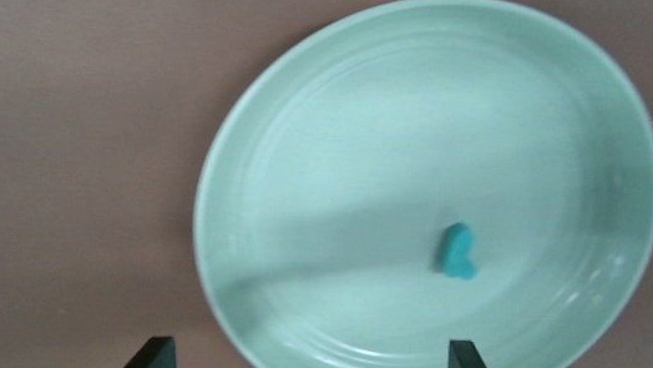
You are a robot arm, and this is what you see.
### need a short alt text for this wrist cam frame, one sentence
A small teal object sits on a pale green plate on a brown surface.

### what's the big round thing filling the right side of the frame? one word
Plate

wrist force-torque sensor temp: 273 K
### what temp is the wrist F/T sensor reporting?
273 K

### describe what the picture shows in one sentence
A slightly blurry view down at a mint-green dish holding one small teal piece, on a plain brown surface, with two dark gripper tips at the bottom edge.

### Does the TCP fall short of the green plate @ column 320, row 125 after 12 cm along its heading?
No.

